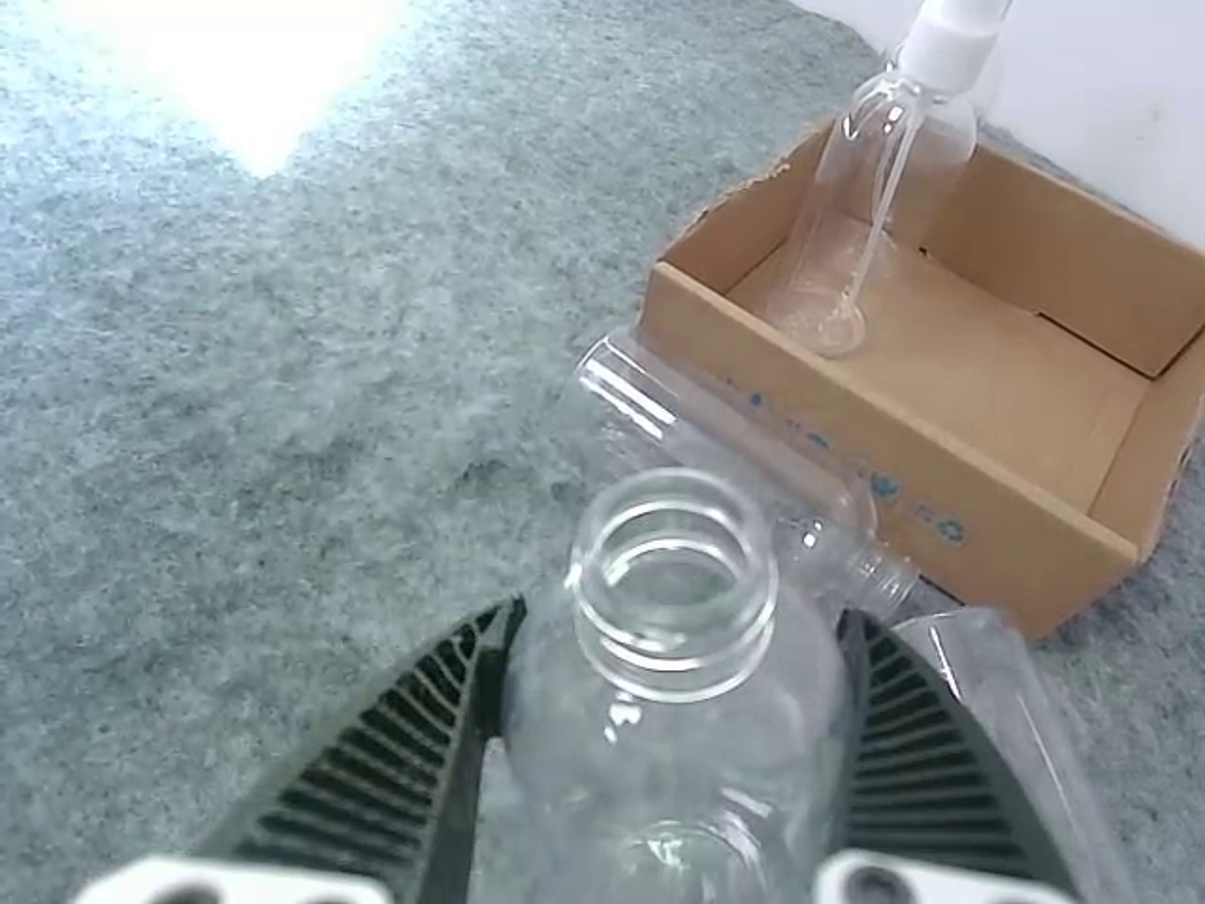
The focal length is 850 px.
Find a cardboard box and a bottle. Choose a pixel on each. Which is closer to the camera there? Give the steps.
Cardboard box: at (1013, 409), depth ≈ 32.7 cm
Bottle: at (900, 142), depth ≈ 26.1 cm
Compare the depths: 26.1 < 32.7
Closer: bottle
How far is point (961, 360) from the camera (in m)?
0.338
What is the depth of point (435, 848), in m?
0.086
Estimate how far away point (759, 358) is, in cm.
25.3
